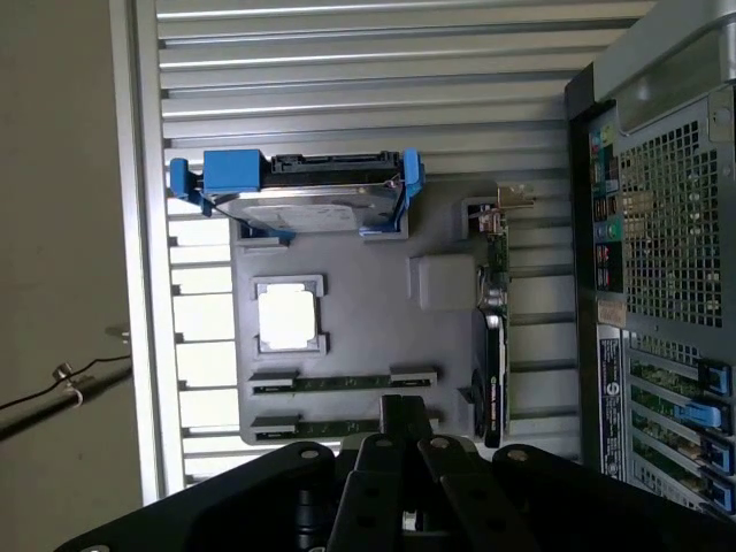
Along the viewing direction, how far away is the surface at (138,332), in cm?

37 centimetres

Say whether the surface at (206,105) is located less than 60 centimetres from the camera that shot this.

yes

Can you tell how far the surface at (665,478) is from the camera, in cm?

30 centimetres

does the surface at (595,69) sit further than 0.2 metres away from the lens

yes

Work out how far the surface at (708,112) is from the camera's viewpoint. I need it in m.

0.23 metres

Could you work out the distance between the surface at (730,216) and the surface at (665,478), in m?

0.19 metres

